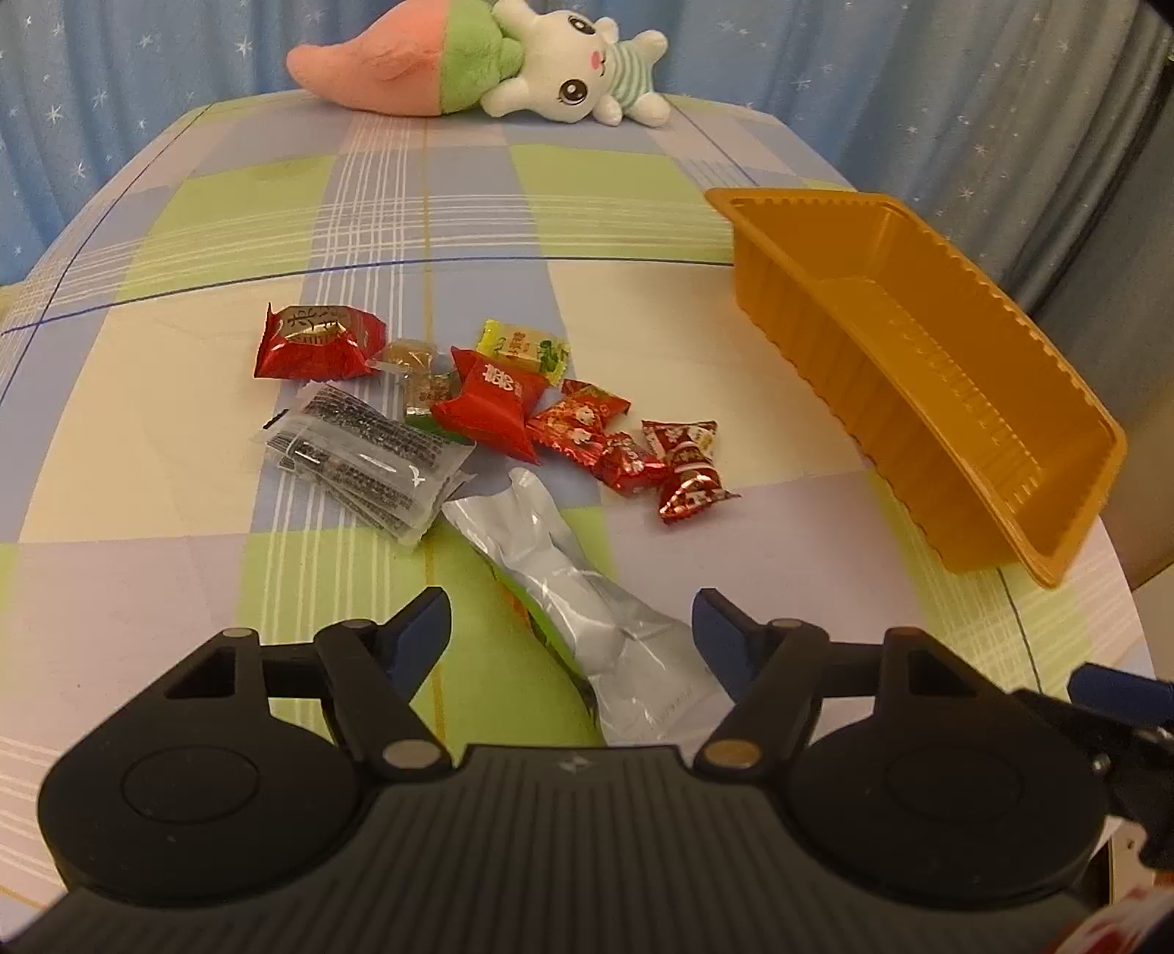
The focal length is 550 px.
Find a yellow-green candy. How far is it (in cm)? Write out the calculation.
Pixel: (523, 348)
Edge pixels: (482, 329), (567, 365)
Apparent size = √((567 − 482)² + (365 − 329)²) = 92 px
Real size ≈ 4.7 cm
Distance = focal length × real size / apparent size = 550 × 4.7 / 92 = 28.1 cm
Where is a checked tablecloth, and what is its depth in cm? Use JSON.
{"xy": [147, 514], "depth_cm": 18.8}
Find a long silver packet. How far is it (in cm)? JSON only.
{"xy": [579, 616], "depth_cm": 17.5}
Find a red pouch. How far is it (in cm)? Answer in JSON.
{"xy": [316, 340], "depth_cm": 22.2}
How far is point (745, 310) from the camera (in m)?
0.314
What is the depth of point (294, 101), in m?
0.460
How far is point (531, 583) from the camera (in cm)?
17.9
